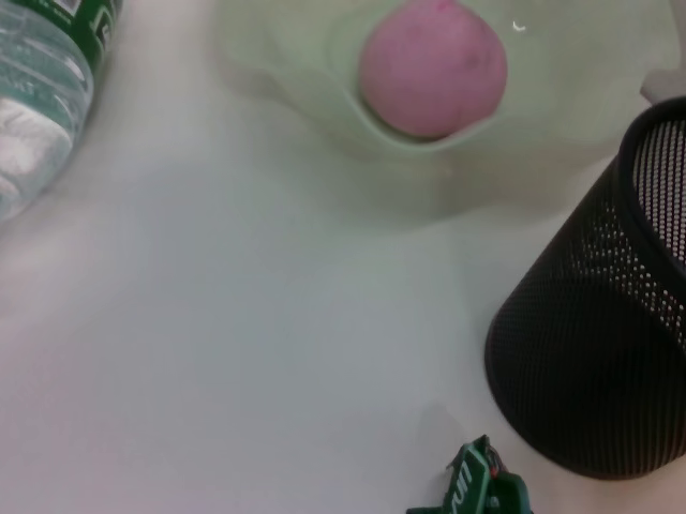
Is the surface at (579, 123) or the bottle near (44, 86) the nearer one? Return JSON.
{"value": "bottle near (44, 86)"}

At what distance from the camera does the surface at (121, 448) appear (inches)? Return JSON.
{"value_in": 8.1}

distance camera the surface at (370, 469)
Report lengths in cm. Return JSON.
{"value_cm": 21.3}

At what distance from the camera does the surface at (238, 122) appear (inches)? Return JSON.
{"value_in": 11.4}

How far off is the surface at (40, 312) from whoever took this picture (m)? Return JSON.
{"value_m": 0.226}

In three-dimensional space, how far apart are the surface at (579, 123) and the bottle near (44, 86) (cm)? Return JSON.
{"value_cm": 22.5}

